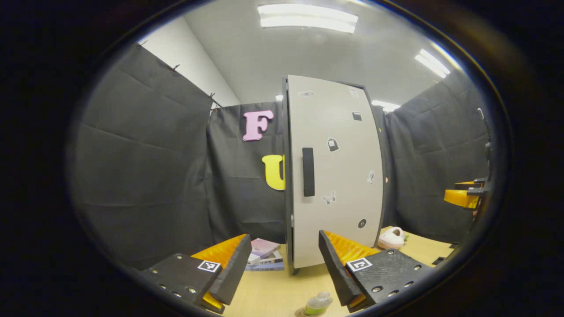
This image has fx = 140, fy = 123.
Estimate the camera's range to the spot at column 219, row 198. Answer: Roughly 1037 millimeters.
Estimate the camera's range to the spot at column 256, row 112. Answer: Roughly 1329 millimeters.
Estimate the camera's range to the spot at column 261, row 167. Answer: Roughly 1126 millimeters.
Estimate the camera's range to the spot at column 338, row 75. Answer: Roughly 2062 millimeters.
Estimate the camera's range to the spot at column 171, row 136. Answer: Roughly 757 millimeters.
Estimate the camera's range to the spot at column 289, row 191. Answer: Roughly 462 millimeters.
